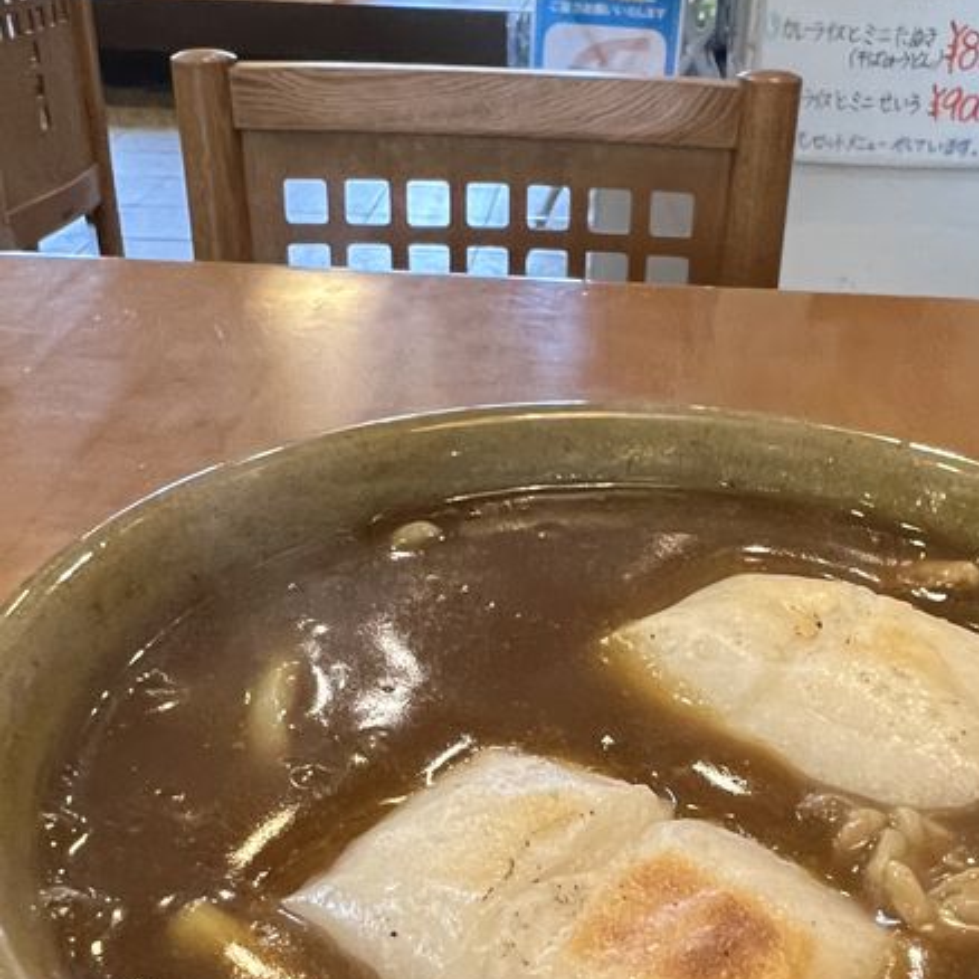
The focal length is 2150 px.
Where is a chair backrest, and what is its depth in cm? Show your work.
Pixel: (486, 168)
Edge pixels: (182, 150), (785, 186)
Span in pixels = sqrt((785 - 182)^2 + (186 - 150)^2) = 604 px
True span: about 38.5 cm
Depth = focal length * true span / span in pixels = 2150 * 38.5 / 604 = 137.0 cm
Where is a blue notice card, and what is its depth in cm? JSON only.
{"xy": [611, 1], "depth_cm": 232.4}
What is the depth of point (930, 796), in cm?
83.8
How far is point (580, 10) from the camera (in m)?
2.333
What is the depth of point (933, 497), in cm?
93.2
